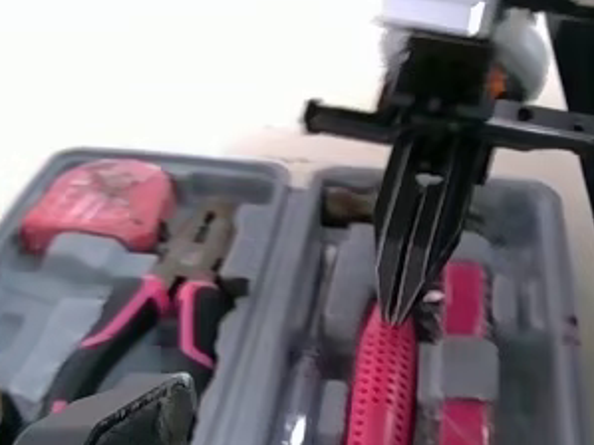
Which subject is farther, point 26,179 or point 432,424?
point 26,179

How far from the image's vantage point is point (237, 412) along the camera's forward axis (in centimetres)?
25.8

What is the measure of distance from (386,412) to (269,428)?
3.9cm

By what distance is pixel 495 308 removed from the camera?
0.293 metres

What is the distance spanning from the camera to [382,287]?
28.5cm

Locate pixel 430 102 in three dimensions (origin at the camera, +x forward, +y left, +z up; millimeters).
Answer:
(279, -48, 42)

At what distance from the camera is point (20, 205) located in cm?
35.5

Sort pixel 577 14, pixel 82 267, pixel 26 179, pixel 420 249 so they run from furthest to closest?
pixel 26 179 > pixel 82 267 > pixel 420 249 > pixel 577 14

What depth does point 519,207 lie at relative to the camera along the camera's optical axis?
34.8 centimetres

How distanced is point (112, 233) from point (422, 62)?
6.02 inches

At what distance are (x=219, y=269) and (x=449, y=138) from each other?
106mm

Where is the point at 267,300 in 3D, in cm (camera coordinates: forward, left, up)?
(29.9, 1.0, -3.0)

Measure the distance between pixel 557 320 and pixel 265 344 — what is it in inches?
4.29

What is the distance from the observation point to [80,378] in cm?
27.6

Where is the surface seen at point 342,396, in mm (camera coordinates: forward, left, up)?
(270, -16, -61)

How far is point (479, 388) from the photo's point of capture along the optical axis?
259 millimetres

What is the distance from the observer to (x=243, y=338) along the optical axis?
284 millimetres

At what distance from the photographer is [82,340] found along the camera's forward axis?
29.5cm

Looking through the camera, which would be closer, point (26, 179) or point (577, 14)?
point (577, 14)

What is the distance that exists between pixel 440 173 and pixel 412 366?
7.2 centimetres

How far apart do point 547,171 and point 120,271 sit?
0.215 meters

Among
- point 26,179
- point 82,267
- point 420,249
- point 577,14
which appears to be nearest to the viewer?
point 577,14
